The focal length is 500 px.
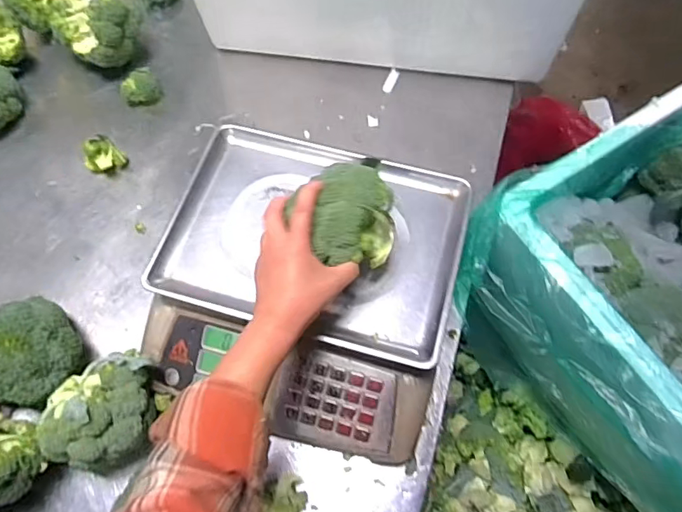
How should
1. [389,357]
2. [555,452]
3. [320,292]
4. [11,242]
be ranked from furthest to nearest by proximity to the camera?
[555,452] > [11,242] > [389,357] > [320,292]

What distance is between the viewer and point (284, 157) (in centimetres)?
63.8

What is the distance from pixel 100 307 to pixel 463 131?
0.584 m

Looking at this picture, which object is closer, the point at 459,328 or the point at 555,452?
the point at 459,328

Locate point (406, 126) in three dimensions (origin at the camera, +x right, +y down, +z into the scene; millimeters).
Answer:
(102, -203, 784)

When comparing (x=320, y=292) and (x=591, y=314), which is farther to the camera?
(x=591, y=314)

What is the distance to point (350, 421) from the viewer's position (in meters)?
0.560

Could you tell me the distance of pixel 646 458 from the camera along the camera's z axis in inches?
22.33

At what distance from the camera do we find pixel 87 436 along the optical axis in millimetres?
514

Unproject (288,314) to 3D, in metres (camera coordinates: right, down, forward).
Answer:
(-0.047, 0.052, 0.447)

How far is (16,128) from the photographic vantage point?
814mm

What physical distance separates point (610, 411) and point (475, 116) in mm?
457

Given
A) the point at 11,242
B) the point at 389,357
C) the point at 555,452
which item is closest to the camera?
the point at 389,357

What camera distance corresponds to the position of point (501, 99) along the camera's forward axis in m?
0.797

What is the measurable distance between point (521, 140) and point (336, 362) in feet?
3.355

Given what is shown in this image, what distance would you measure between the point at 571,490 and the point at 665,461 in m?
0.312

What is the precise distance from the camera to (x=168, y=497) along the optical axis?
0.345 metres

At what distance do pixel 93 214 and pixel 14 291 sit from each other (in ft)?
0.484

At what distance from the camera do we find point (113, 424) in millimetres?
529

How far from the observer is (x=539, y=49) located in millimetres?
725

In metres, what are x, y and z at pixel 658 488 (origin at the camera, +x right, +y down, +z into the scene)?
(0.372, 0.272, 0.587)

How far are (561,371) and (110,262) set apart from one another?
620 mm

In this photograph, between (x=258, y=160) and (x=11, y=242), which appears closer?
(x=258, y=160)
